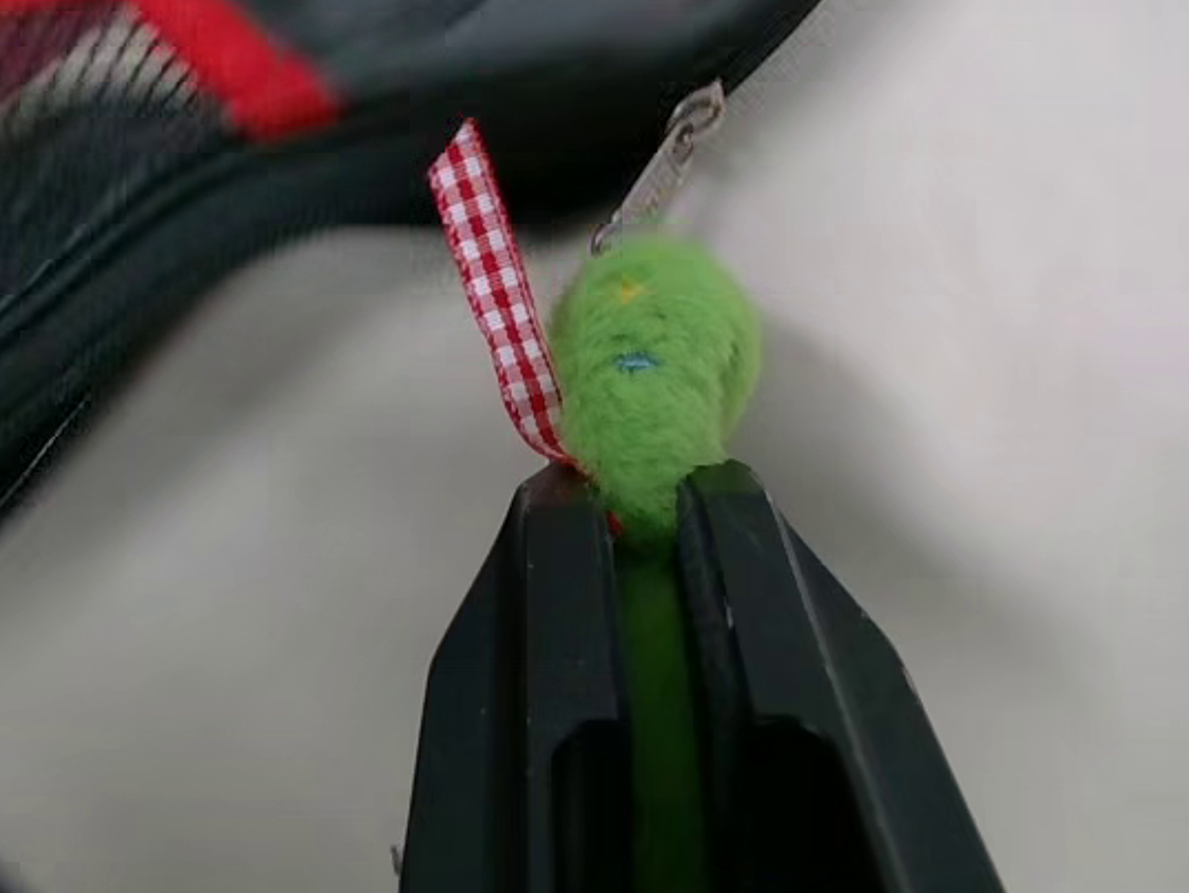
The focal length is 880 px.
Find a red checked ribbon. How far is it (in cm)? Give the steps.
Pixel: (459, 178)
Opposite edges: (450, 144), (555, 460)
Size in pixels = √((555 − 450)² + (460 − 144)²) = 333 px
True size ≈ 3.6 cm
Distance = focal length × true size / size in pixels = 880 × 3.6 / 333 = 9.5 cm
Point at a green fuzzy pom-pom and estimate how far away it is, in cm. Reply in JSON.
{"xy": [656, 344], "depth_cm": 9.0}
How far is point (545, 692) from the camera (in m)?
0.063
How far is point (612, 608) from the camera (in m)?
0.069
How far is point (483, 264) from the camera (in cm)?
9.6
